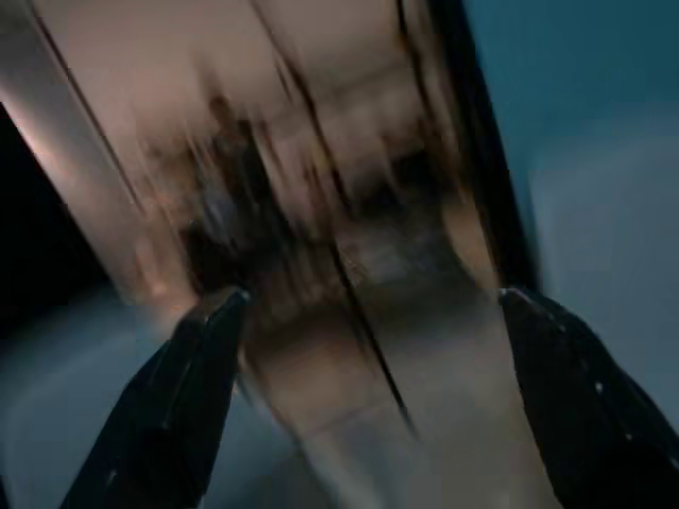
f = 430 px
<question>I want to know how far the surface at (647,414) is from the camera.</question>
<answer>Its depth is about 66 millimetres.</answer>
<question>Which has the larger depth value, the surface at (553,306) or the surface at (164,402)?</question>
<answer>That would be the surface at (553,306).</answer>
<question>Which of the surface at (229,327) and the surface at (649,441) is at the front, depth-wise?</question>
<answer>The surface at (649,441) is the nearer one.</answer>
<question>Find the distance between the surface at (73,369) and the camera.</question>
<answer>About 744 millimetres.</answer>
